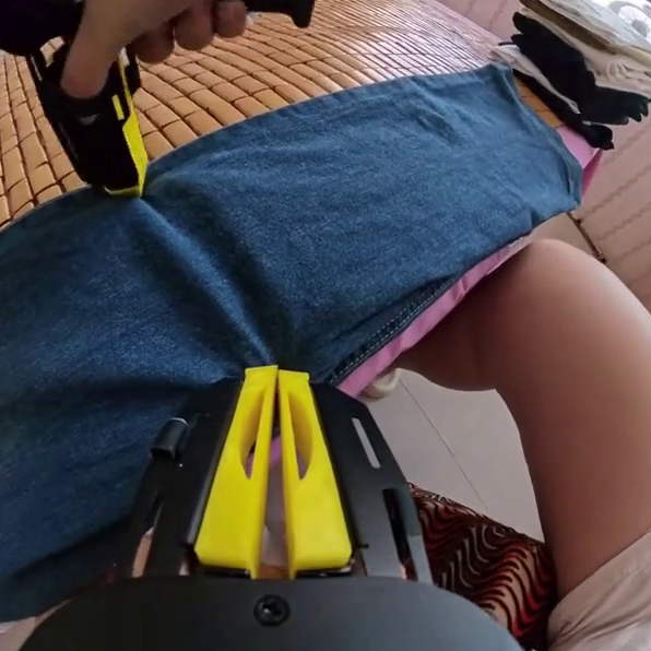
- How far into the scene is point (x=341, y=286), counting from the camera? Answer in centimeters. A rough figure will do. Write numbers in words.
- Twenty-one centimetres
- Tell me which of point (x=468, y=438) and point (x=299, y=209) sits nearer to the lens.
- Point (x=299, y=209)
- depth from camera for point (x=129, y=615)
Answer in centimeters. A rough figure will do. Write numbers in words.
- Three centimetres
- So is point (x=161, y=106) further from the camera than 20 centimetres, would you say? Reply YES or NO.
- YES
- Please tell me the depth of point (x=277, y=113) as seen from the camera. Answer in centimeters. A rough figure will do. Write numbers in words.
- Twenty-five centimetres
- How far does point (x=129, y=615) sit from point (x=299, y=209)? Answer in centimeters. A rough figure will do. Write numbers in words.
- Twenty-three centimetres
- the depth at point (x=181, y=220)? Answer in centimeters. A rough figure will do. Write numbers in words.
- Nineteen centimetres
